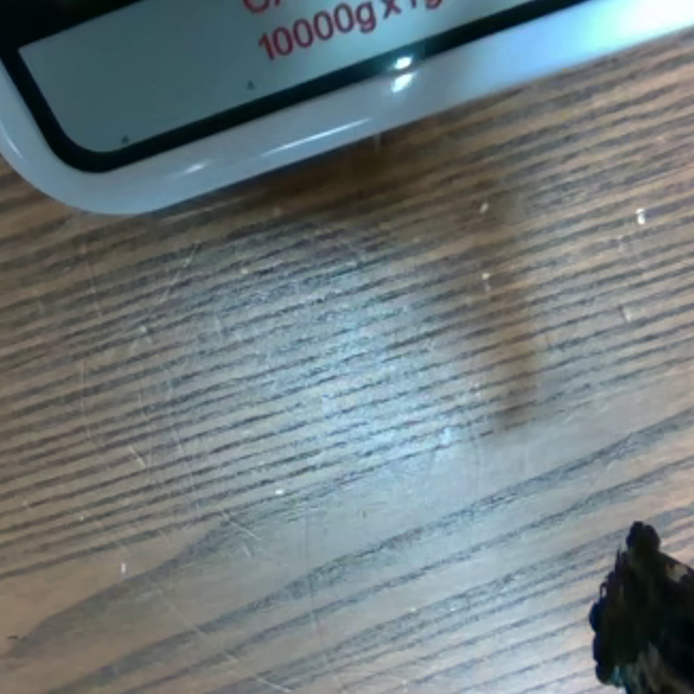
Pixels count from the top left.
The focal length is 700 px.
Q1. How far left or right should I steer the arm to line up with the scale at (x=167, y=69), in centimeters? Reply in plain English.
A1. The left/right displacement of the scale relative to the tool tip is 1.1cm to the left.

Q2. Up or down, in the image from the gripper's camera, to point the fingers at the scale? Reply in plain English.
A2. In the wrist camera frame, the gripper points at the scale by going up.

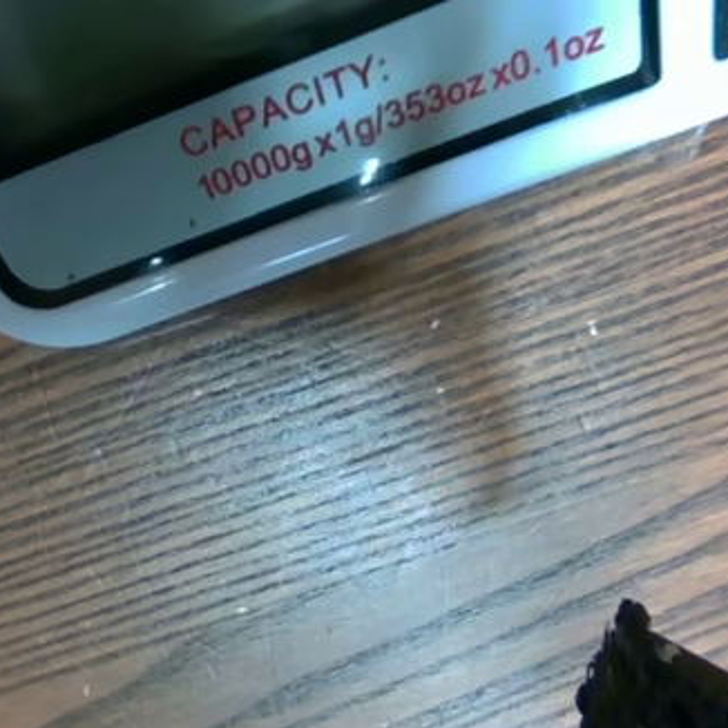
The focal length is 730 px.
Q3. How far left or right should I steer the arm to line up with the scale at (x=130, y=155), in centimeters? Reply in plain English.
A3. The left/right displacement of the scale relative to the tool tip is 1.2cm to the left.

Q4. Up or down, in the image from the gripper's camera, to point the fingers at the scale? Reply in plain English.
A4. In the wrist camera frame, the gripper points at the scale by going up.

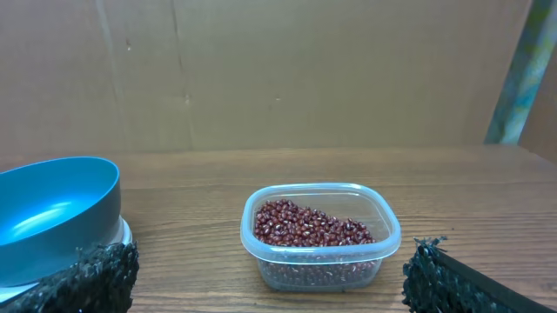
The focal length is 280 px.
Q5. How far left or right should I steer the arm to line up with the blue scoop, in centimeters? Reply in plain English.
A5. The left/right displacement of the blue scoop relative to the tool tip is 28.0cm to the left.

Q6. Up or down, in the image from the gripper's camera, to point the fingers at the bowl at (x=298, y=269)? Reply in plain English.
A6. In the wrist camera frame, the gripper points at the bowl at (x=298, y=269) by going down.

